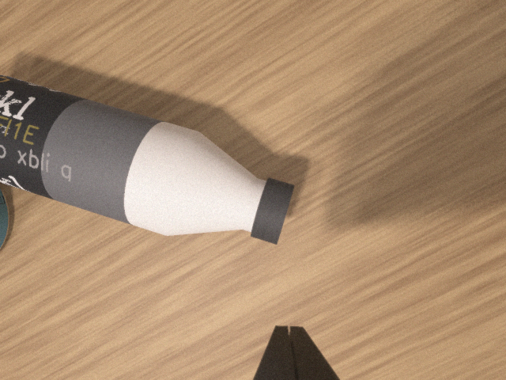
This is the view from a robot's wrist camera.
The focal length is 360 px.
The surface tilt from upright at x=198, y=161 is 49°.
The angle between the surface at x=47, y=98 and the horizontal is 55°.
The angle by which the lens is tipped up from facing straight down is 7°.
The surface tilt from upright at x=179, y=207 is 61°.
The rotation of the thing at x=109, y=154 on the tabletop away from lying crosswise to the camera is 16°.
